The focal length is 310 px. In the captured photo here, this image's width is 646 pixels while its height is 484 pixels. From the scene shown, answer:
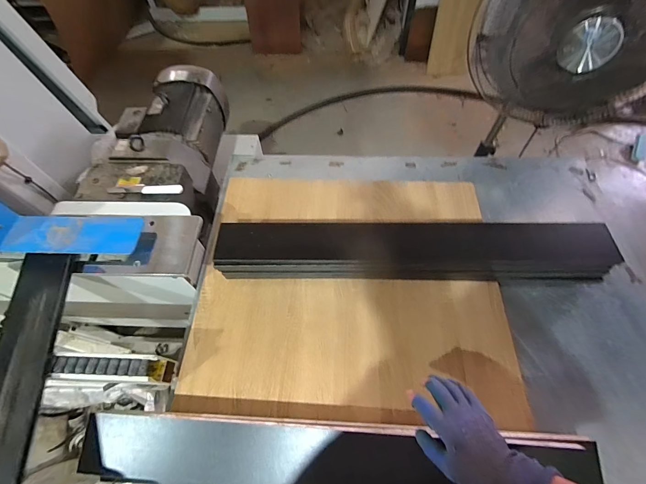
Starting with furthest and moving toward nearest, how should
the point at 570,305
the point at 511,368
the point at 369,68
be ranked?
the point at 369,68, the point at 570,305, the point at 511,368

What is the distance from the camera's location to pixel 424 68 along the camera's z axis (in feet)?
7.34

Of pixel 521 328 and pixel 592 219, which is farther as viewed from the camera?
pixel 592 219

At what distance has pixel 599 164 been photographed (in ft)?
6.14

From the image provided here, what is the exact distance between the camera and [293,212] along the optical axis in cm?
77.3

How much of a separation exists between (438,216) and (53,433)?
143.4 cm

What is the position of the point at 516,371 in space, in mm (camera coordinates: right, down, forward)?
(368, 247, 583)

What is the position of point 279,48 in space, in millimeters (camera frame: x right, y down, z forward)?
(-332, -1483, 2349)

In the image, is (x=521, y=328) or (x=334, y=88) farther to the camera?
(x=334, y=88)

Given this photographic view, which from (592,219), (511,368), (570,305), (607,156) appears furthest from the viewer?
(607,156)

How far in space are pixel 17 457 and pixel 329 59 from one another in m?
2.60

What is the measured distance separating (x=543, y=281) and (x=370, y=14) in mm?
2408

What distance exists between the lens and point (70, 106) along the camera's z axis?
104.2 centimetres

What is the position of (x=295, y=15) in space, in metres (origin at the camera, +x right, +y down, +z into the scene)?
(-0.195, -1.598, 2.159)

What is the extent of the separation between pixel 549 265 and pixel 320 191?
0.55 metres

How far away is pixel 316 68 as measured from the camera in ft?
7.85

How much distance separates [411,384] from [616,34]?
826 mm

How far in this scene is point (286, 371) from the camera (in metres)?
0.59

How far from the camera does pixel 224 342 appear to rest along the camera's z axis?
0.62m

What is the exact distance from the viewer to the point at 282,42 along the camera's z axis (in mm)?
2308

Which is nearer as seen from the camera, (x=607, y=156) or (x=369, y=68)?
(x=607, y=156)

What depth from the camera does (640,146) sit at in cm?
190.7

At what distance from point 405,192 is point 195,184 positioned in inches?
21.54
